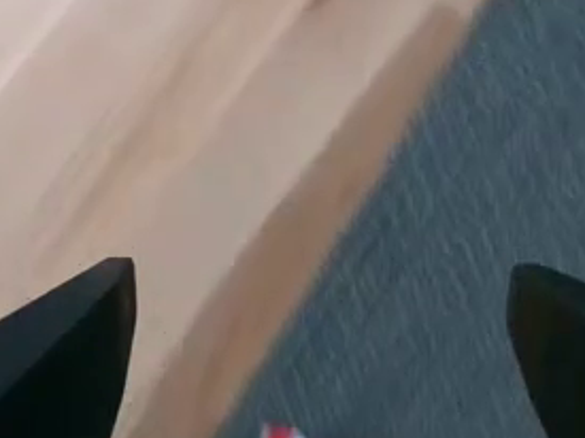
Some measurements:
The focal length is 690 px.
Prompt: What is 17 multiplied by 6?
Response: 17 multiplied by 6 is 102.

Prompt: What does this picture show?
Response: It is a blurry close-up of a pale, wood-toned surface beside a dark blue-grey textured one, with dark gripper tips at the left and right edges and a bit of something red and white at the bottom.

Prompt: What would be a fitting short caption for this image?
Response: Gripper over pale and blue-grey surfaces

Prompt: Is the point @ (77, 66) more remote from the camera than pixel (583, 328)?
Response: Yep.

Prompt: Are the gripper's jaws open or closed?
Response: Open

